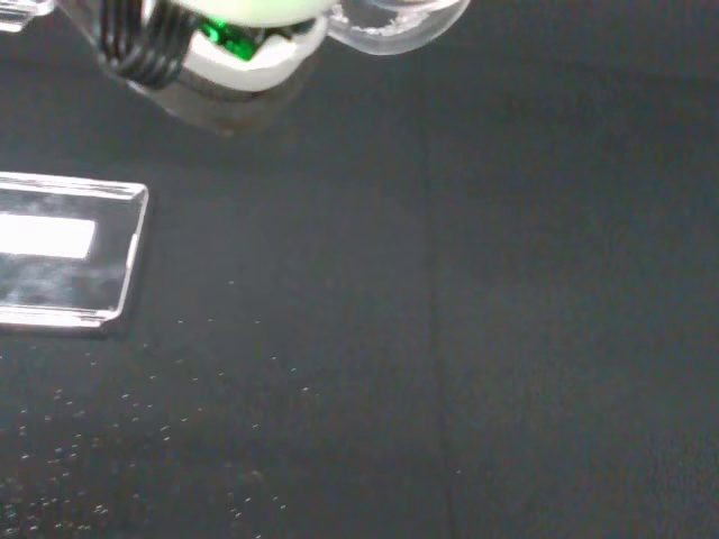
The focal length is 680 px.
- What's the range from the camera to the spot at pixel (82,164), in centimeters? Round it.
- 44 centimeters
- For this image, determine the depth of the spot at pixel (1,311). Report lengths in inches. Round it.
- 15 inches
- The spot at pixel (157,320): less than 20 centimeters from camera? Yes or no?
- no
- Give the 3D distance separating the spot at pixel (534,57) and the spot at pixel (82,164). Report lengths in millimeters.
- 359 millimeters
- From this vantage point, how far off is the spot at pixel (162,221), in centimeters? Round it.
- 42 centimeters
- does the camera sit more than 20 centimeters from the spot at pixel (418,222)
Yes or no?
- yes
